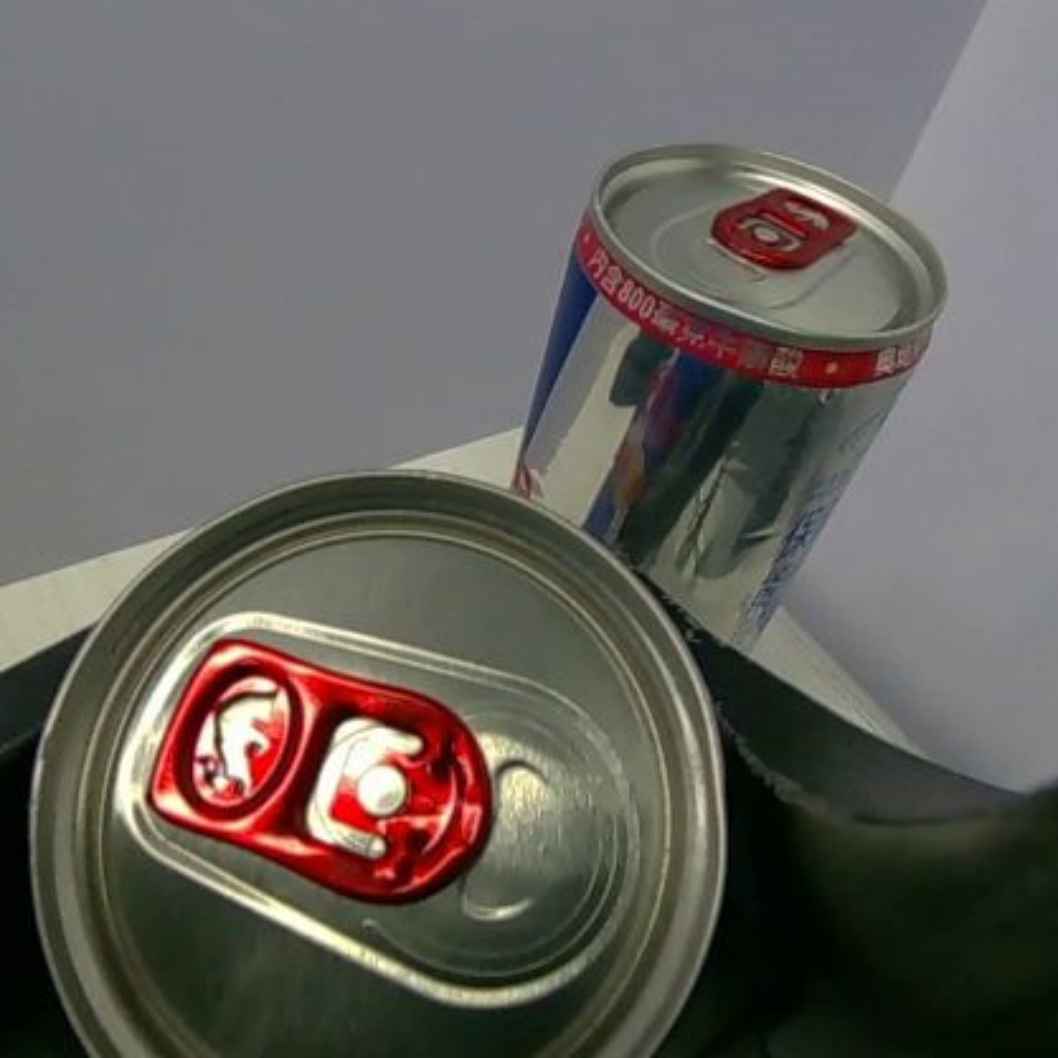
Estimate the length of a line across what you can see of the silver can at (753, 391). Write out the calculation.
Actual span ~ 4.8 cm
Endpoints: (564, 282), (861, 454)
Apparent span = sqrt((861 - 564)**2 + (454 - 282)**2) = 343 px
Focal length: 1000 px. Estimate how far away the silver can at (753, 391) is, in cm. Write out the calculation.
Distance = focal length * actual span / apparent span = 1000 * 4.8 / 343 = 14.0 cm
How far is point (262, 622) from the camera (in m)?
0.084
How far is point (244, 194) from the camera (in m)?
0.369
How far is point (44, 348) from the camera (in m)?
0.366
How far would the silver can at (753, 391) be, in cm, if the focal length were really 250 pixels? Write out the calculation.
Distance = focal length * actual span / apparent span = 250 * 4.8 / 343 = 3.5 cm
